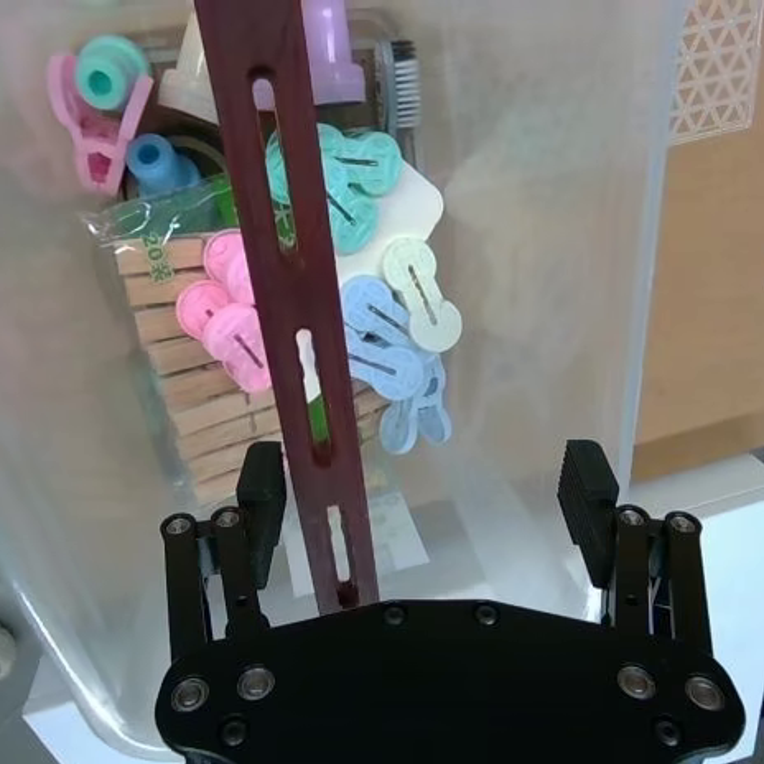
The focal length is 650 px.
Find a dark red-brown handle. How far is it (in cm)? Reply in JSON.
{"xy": [252, 37], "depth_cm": 11.0}
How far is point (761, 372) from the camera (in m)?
0.403
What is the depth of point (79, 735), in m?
0.393
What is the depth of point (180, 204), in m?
0.258
